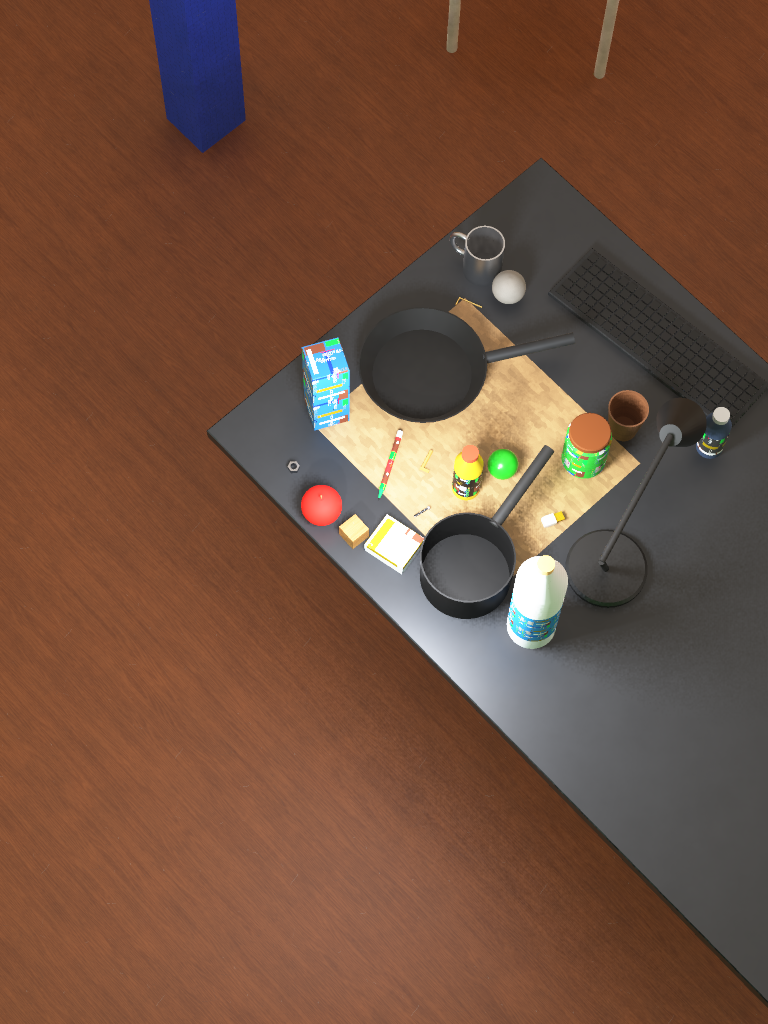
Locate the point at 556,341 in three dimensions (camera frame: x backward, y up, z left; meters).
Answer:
(-3.894, 0.316, -0.320)

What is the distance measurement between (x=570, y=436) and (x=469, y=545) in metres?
0.269

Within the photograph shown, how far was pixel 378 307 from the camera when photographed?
3.993 m

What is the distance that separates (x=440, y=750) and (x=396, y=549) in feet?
3.239

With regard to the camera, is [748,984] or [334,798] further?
[334,798]

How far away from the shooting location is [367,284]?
5.079 meters

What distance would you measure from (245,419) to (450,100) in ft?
5.514

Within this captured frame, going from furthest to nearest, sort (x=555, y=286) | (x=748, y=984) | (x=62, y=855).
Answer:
(x=62, y=855), (x=555, y=286), (x=748, y=984)

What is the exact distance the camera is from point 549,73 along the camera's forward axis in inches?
209.21

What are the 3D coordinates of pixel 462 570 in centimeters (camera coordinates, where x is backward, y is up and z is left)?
(-378.9, -10.6, -14.2)

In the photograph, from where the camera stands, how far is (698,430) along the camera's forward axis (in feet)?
12.130

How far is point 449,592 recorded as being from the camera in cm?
377.3

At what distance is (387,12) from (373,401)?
6.079ft

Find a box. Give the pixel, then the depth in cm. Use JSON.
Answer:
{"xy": [326, 383], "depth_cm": 372.5}

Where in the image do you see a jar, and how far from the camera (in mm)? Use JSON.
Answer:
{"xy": [586, 445], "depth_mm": 3753}

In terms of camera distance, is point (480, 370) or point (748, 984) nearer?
point (748, 984)

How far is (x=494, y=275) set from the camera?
13.081ft

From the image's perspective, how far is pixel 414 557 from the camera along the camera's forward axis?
380.0 centimetres

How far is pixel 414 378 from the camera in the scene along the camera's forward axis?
3933 millimetres
